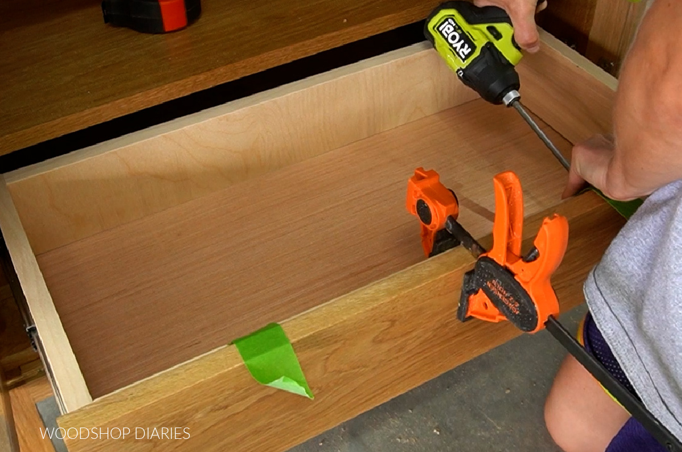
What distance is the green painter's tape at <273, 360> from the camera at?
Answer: About 0.937 m.
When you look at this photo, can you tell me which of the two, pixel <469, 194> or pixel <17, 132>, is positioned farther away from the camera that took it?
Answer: Pixel <469, 194>.
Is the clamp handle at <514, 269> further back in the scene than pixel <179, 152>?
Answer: No.
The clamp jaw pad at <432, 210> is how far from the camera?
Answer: About 1.059 m.
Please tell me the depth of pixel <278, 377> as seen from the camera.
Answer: About 0.946 m.
